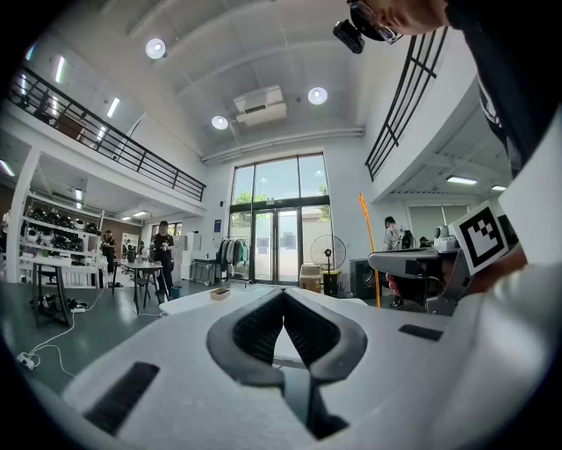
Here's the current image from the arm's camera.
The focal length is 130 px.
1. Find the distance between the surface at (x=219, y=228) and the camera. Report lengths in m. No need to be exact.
around 4.57 m
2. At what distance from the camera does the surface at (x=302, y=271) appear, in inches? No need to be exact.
around 135 in
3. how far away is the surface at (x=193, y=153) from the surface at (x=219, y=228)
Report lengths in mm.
around 3437 mm
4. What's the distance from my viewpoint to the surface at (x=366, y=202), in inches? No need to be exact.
around 140 in
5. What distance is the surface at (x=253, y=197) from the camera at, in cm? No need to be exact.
around 484 cm
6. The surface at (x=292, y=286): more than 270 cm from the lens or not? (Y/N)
Y
